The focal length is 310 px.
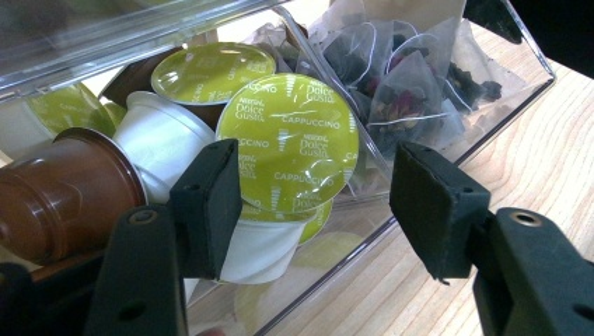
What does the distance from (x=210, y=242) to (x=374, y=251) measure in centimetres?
13.6

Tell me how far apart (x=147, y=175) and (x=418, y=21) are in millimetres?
189

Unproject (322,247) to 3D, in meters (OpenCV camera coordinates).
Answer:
(0.016, 0.048, 0.185)

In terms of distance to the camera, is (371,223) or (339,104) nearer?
(339,104)

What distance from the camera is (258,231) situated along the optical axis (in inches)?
4.02

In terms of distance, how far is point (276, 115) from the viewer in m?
0.115

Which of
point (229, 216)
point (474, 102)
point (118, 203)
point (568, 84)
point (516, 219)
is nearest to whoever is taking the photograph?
point (516, 219)

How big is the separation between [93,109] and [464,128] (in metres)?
0.195

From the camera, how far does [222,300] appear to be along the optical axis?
16.4 centimetres

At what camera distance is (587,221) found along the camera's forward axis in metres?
0.210

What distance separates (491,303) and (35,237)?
12.9 centimetres

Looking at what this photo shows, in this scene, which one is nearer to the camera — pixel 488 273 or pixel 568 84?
pixel 488 273

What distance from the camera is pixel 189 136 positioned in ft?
0.397

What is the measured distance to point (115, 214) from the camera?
11.1 centimetres

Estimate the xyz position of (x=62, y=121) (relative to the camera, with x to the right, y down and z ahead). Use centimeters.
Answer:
(-10.4, -2.1, 13.3)

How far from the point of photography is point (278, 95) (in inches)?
4.59

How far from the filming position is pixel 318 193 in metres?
0.112

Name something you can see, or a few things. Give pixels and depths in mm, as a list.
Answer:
- green-lidded cappuccino capsule (290, 143): 113 mm
